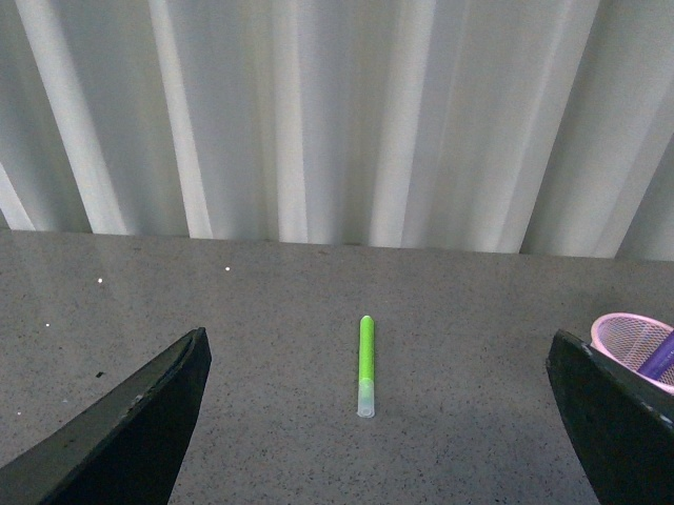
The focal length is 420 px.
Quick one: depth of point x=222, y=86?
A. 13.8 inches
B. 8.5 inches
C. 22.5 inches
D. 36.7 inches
C
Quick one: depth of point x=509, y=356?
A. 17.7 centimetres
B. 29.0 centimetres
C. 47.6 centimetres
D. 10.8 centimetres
C
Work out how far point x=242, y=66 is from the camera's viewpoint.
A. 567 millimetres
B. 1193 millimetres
A
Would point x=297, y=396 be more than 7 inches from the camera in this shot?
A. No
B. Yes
B
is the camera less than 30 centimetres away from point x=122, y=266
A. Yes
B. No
B
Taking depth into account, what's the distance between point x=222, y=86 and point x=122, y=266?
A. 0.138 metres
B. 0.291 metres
B
